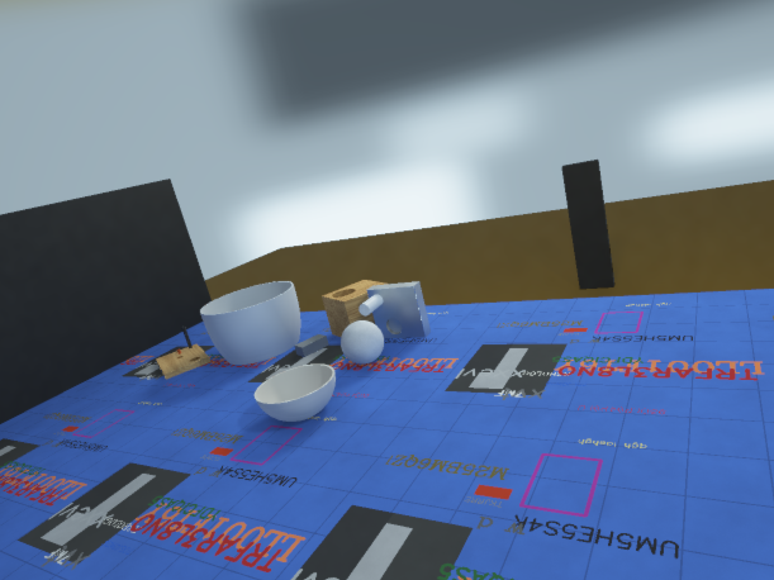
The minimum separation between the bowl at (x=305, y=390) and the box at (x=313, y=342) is 15.6 cm.
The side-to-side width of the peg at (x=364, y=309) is 2.0 cm.
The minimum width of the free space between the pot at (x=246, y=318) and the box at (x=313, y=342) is 3.3 cm.
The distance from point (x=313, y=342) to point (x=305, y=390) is 18.3 cm.
